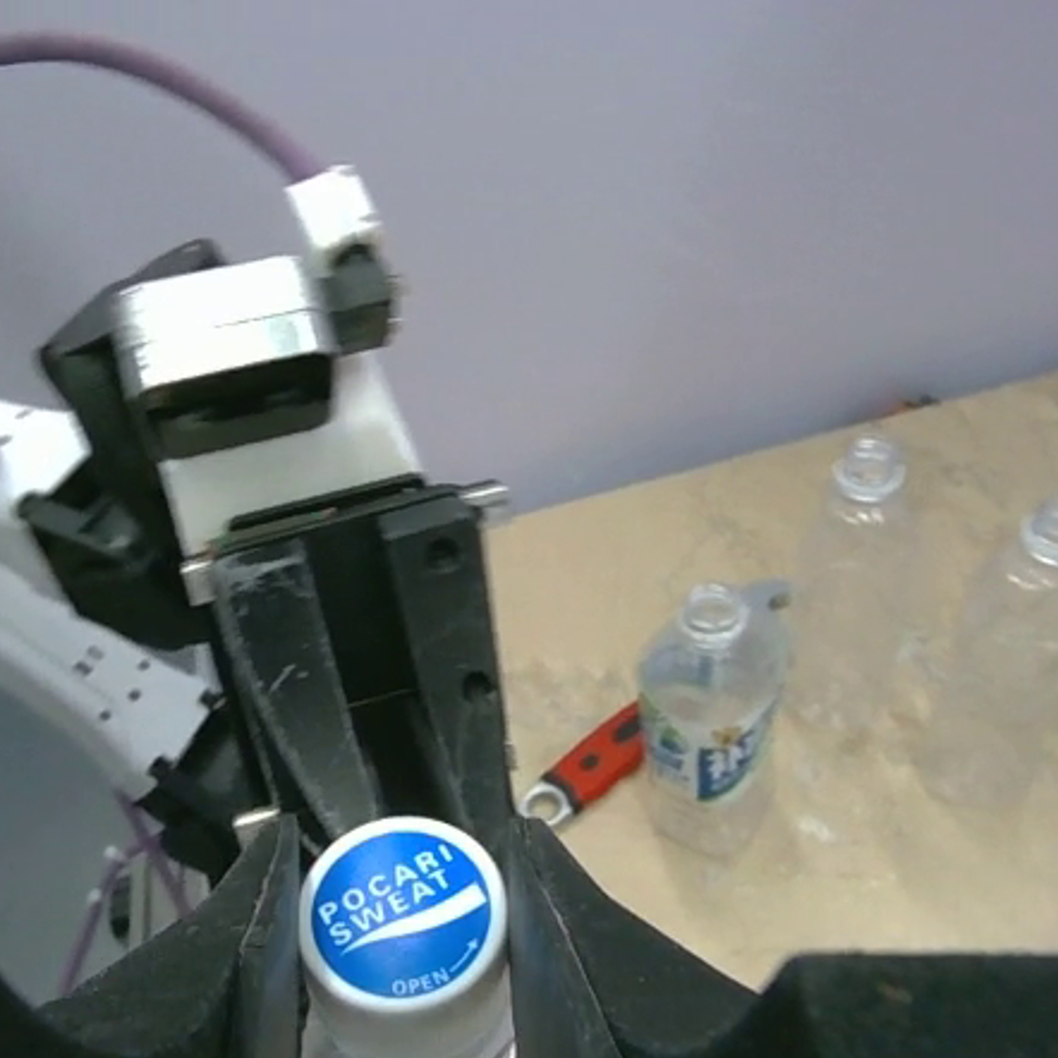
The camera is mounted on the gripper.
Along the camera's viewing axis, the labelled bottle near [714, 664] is 50 cm out.
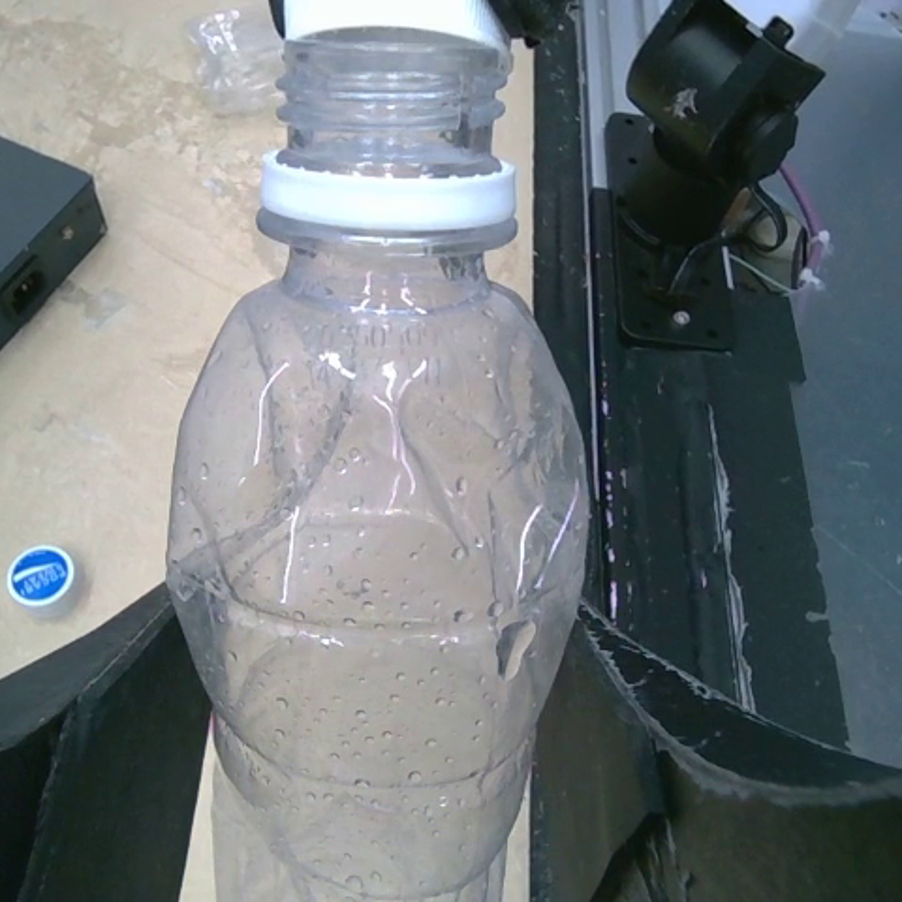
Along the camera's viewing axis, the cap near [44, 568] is 37 cm out.
